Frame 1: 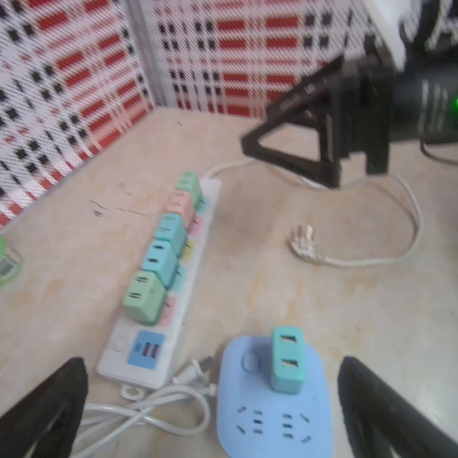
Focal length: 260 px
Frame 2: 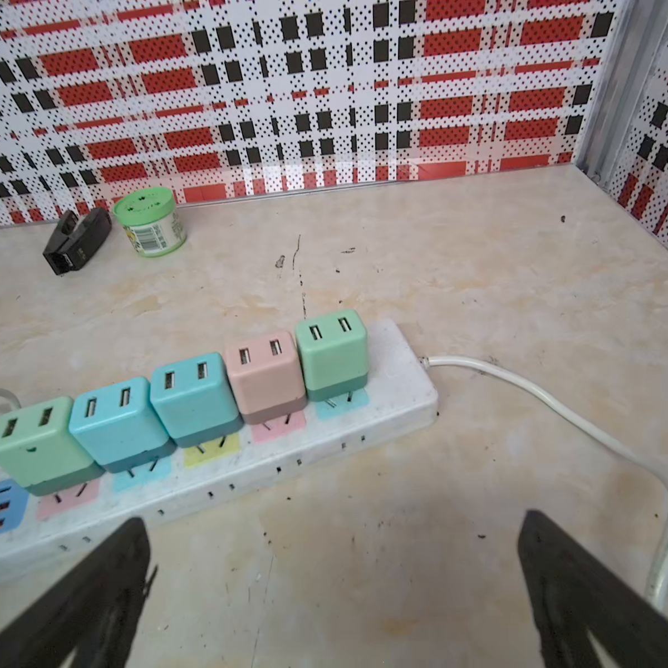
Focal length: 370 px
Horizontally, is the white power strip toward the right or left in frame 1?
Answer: left
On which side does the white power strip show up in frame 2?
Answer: left
